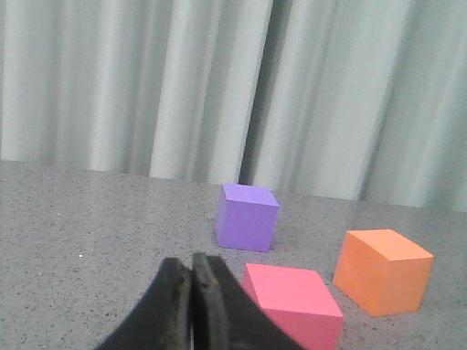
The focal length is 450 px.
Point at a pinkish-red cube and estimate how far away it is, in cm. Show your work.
Position in the image: (294, 307)
Edge pixels: (262, 264), (338, 340)
Size in the image = sqrt((338 - 262)^2 + (340 - 264)^2) = 107 px
True size: about 7.8 cm
Distance from the camera = focal length * true size / size in the image = 450 * 7.8 / 107 = 32.8 cm
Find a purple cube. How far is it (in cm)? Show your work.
Position in the image: (246, 217)
Edge pixels: (242, 249), (251, 186)
Size in the image = sqrt((251 - 242)^2 + (249 - 186)^2) = 64 px
True size: about 7.8 cm
Distance from the camera = focal length * true size / size in the image = 450 * 7.8 / 64 = 54.8 cm
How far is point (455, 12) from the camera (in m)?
0.691
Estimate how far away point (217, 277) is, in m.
0.105
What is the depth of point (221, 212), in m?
0.529
